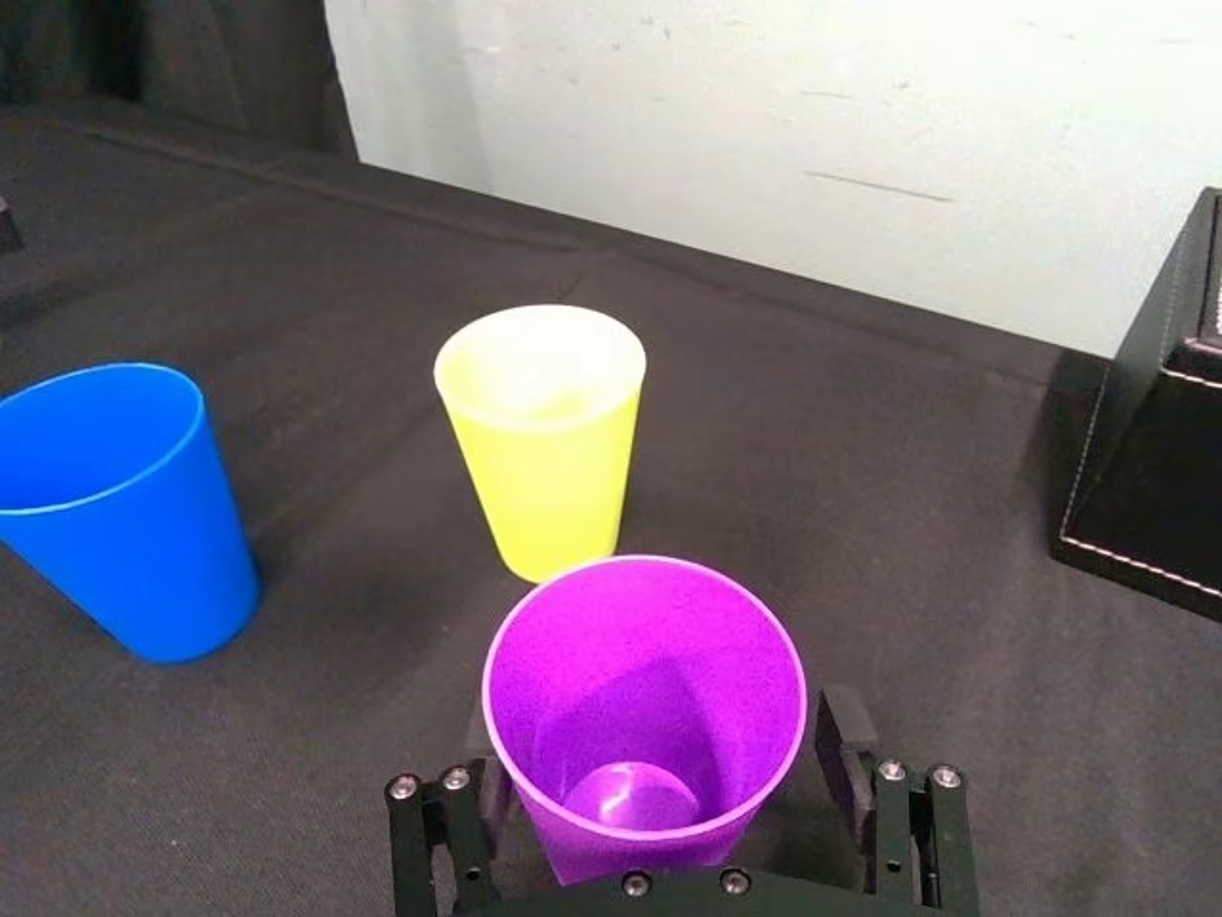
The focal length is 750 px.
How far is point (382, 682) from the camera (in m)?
0.241
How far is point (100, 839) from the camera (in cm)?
20.5
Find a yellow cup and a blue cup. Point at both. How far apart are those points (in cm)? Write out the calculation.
Yellow cup: pixel (537, 381), depth ≈ 25.9 cm
Blue cup: pixel (117, 497), depth ≈ 19.0 cm
Offset across the image ≈ 10.7 cm
Depth offset = 25.9 - 19.0 = 6.9 cm
Distance = sqrt(offset across the image^2 + depth offset^2) = sqrt(10.7^2 + 6.9^2) = 12.7 cm
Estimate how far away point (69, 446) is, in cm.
23.1
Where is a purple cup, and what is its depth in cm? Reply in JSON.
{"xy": [646, 682], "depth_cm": 18.2}
